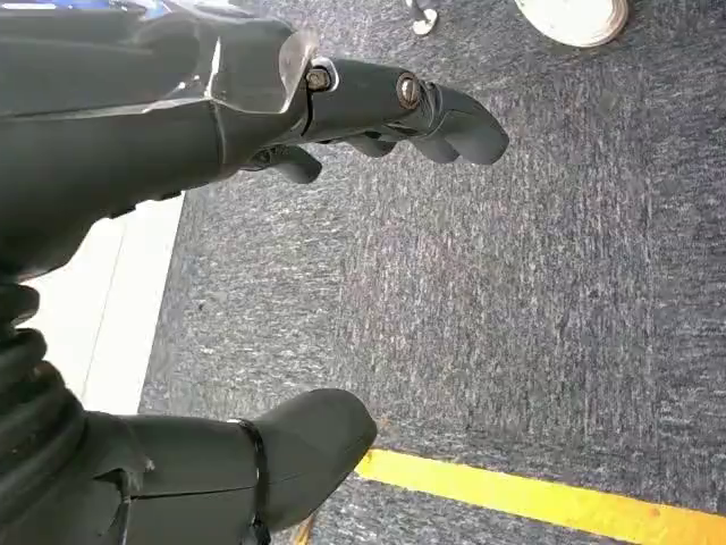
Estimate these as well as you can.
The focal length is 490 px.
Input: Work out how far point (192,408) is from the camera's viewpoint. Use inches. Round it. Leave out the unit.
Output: 40
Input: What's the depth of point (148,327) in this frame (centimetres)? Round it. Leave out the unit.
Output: 116
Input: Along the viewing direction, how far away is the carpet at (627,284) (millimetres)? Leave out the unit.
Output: 545
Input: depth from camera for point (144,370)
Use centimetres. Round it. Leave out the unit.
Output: 116
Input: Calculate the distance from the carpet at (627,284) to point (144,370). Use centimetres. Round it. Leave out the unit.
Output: 104
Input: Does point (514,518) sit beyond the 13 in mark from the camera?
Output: yes
